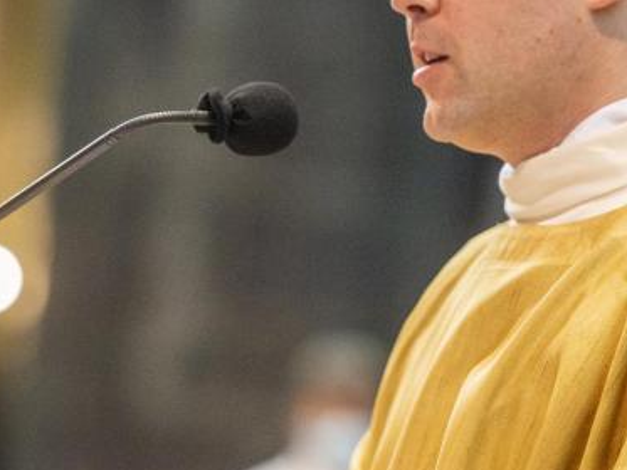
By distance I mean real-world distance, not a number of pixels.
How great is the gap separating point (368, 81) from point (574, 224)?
700 inches

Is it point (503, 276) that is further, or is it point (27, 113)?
point (27, 113)

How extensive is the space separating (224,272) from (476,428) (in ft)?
58.0

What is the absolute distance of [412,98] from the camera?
23204 mm

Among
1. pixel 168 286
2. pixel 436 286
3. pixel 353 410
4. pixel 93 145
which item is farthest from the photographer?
pixel 168 286

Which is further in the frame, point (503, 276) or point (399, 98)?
point (399, 98)

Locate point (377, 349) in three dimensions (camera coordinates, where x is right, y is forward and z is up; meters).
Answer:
(0.36, 22.43, -0.66)

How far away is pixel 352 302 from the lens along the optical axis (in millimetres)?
22711

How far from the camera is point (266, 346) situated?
73.5 feet

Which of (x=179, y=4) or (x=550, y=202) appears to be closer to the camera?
(x=550, y=202)

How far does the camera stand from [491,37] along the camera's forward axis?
5200 mm

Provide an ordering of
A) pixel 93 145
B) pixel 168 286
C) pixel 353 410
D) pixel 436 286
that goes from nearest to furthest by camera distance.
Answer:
pixel 93 145, pixel 436 286, pixel 353 410, pixel 168 286

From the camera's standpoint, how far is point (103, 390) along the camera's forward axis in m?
22.5

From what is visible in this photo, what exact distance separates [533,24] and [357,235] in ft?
58.2

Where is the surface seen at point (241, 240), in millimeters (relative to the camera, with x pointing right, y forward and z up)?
(-417, 22741, -34)

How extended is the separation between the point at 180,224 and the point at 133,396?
1.05m

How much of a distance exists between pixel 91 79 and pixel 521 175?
17.8 meters

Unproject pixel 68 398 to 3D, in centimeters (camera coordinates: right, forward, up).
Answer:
(-140, 2253, -93)

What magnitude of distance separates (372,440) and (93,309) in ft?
54.8

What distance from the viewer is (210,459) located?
22.0 m

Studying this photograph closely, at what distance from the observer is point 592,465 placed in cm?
466

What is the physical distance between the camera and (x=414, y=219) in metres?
23.1

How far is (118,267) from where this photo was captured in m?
22.8
